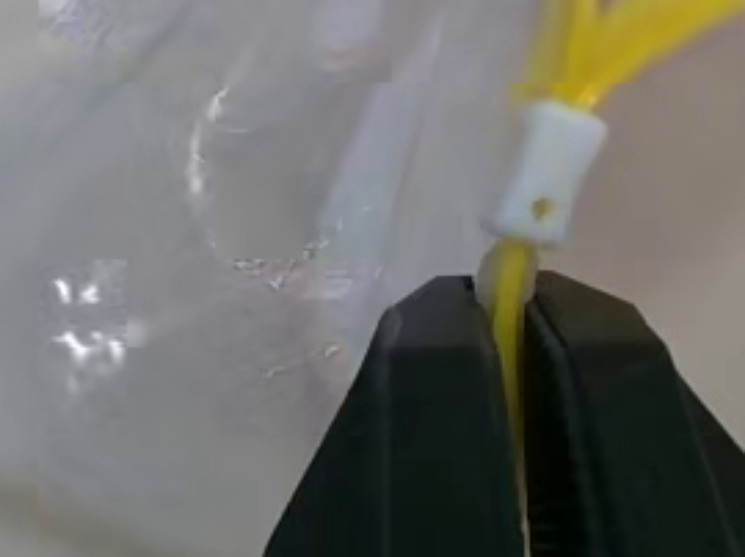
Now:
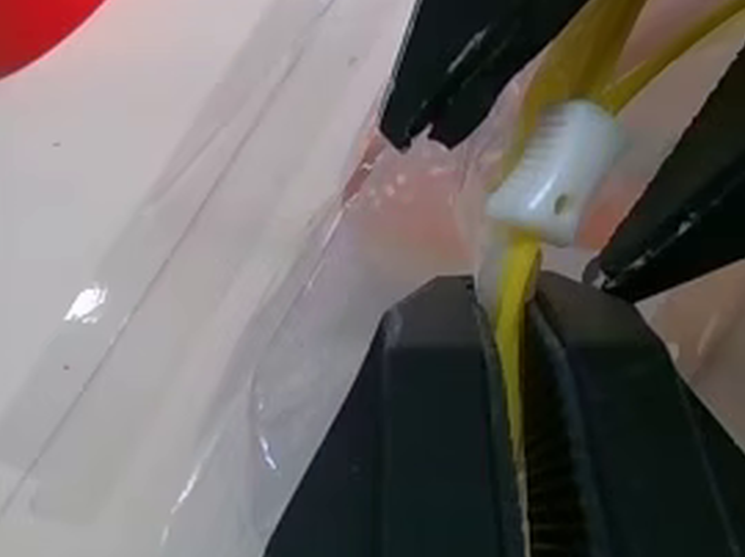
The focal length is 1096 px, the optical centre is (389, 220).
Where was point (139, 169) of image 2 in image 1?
out of view
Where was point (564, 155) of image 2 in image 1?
moved
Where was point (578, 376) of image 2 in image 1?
on the gripper
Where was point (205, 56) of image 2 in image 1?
out of view
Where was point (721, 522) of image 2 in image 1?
on the gripper
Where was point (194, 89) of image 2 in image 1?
out of view
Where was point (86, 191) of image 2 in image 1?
out of view
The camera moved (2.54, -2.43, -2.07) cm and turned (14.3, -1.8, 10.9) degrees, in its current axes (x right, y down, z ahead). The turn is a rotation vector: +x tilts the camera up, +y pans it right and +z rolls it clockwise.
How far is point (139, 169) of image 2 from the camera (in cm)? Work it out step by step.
Same point in image 1: out of view, so can't triangulate
Estimated depth ~ 31.5 cm
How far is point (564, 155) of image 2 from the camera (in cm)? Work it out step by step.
Same point in image 1: it moved, so can't triangulate
Estimated depth ~ 8.0 cm
